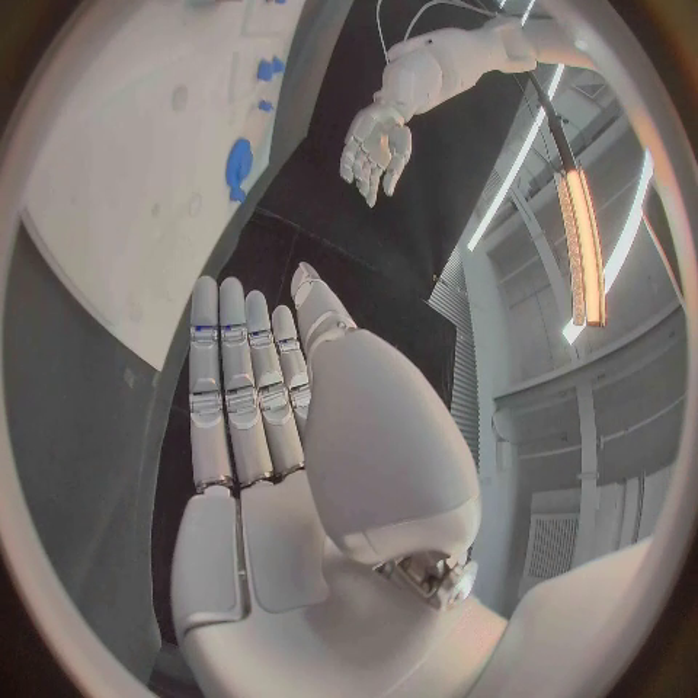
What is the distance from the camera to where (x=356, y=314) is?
0.931m
